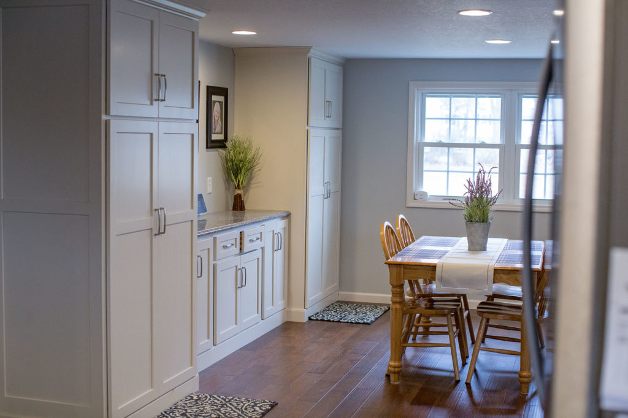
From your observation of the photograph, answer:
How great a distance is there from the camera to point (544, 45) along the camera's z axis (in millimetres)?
5082

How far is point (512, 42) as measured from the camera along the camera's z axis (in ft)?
16.4

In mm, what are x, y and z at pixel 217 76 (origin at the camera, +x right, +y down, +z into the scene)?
(-755, -1033, 5305)

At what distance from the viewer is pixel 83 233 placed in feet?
10.2

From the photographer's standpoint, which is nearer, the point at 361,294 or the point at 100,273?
the point at 100,273

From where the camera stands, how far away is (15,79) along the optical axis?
312 cm

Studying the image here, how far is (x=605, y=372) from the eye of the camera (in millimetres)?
819

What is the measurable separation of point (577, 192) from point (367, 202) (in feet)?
18.5

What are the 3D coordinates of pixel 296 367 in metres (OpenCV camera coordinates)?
(-0.11, 1.04, 4.43)

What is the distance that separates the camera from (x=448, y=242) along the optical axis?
16.3ft

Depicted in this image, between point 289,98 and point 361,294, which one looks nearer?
point 289,98

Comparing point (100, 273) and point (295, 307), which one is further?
point (295, 307)

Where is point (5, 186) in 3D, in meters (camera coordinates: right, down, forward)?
(-1.44, -0.10, 3.18)

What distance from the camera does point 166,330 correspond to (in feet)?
12.0

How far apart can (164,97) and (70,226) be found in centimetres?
84

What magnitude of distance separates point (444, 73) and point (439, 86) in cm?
12

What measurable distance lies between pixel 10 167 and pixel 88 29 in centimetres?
75

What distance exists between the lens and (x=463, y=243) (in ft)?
15.9

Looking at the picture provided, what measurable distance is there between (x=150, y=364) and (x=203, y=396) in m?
0.48

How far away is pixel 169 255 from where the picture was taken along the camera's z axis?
11.9 feet

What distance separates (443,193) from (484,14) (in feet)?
9.00

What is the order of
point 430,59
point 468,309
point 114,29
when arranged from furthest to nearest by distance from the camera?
point 430,59 → point 468,309 → point 114,29

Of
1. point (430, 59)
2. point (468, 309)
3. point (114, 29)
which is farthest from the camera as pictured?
point (430, 59)
